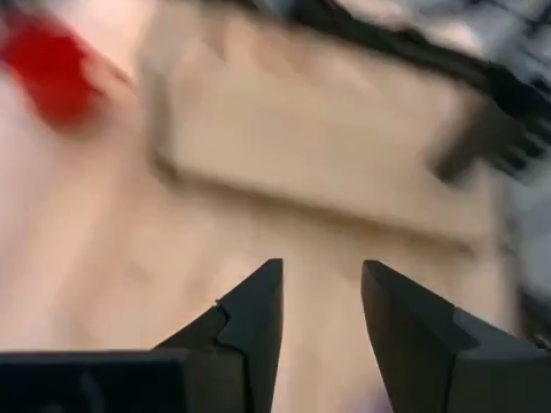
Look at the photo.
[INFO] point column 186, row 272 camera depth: 40.4 cm.
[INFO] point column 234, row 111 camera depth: 47.1 cm.
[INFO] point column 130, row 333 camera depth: 36.3 cm.
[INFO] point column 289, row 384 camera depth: 36.9 cm.
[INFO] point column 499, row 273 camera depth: 48.7 cm.
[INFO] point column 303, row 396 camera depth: 36.6 cm.
